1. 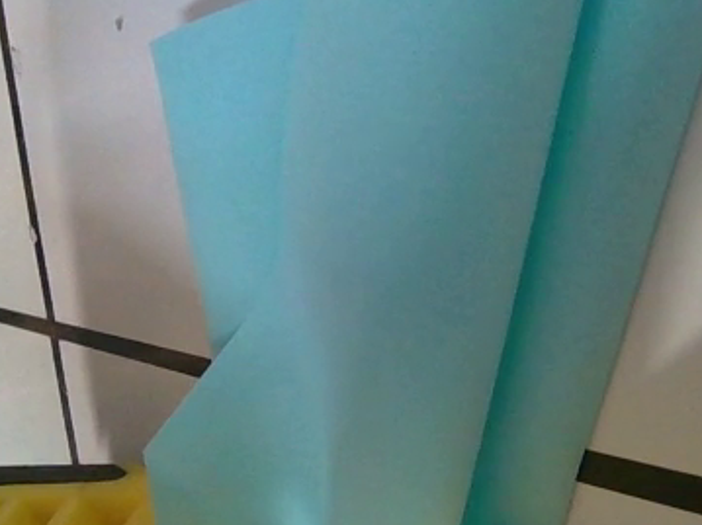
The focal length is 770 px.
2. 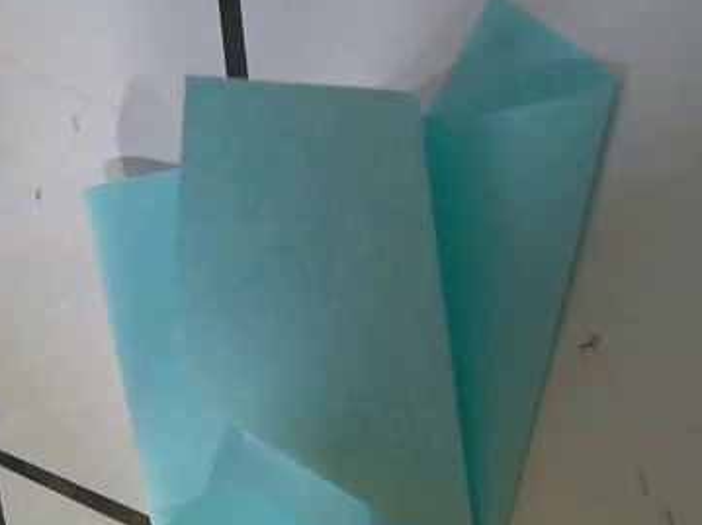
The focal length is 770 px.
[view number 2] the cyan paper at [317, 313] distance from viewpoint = 8.1 centimeters
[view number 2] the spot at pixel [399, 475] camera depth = 8.3 centimeters
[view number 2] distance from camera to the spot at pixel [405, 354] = 7.9 centimeters
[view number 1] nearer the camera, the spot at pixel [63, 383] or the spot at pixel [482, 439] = the spot at pixel [482, 439]
